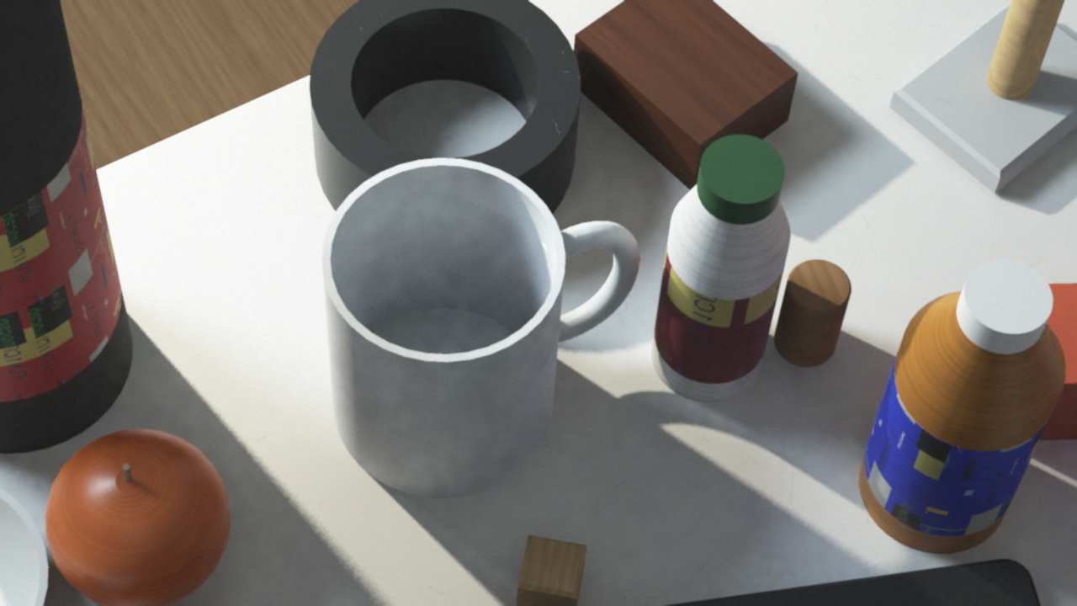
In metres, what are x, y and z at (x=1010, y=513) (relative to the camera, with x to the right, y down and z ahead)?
(0.182, 0.081, 0.888)

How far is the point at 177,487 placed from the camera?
2.678ft

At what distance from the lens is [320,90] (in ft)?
3.032

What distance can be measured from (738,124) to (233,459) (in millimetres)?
248

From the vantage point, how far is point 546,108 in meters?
0.924

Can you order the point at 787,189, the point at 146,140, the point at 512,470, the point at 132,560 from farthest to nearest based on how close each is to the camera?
1. the point at 146,140
2. the point at 787,189
3. the point at 512,470
4. the point at 132,560

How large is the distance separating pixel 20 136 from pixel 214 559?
180mm

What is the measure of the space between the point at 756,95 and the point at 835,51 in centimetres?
7.3

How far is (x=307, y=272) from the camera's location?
935 mm

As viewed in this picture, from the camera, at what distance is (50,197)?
77.2 cm

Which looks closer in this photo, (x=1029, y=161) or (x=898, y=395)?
(x=898, y=395)

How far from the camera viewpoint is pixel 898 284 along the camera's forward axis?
0.943 meters

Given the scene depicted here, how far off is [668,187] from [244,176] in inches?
6.96

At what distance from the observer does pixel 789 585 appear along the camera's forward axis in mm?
869

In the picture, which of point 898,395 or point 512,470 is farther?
point 512,470

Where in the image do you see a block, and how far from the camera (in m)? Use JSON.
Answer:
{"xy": [681, 78], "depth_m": 0.953}

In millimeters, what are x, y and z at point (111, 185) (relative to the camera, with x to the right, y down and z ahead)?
(-177, -49, 954)

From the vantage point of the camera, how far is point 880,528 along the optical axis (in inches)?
34.75
